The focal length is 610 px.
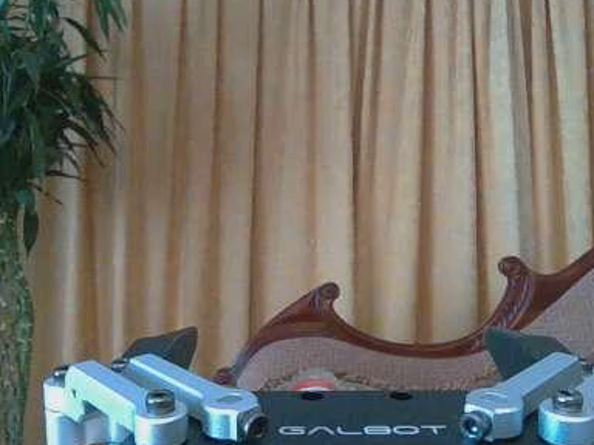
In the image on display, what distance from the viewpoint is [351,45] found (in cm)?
243.4

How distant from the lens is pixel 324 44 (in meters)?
2.44

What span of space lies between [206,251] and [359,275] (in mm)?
612

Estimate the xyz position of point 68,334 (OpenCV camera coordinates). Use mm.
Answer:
(-889, 437, 2409)

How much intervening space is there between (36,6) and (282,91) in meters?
0.95

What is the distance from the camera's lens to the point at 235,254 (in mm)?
2420

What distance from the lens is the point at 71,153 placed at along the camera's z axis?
2449 mm

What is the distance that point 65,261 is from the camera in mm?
2433

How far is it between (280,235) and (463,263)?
0.72 metres

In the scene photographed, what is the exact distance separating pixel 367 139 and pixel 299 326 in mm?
902

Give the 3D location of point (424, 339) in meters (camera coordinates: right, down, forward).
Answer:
(0.496, 0.453, 2.370)

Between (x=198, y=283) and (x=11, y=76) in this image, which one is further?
(x=198, y=283)

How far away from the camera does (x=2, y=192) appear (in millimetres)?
1792

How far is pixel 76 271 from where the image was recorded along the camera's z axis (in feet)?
7.96

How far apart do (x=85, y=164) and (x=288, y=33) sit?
3.216 feet

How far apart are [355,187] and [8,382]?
1363 mm

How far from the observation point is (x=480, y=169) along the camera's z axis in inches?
93.27

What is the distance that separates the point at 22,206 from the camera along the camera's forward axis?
1.96 m

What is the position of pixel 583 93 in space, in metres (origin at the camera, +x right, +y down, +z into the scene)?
(1.145, -0.515, 2.375)

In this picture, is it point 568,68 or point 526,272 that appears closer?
point 526,272
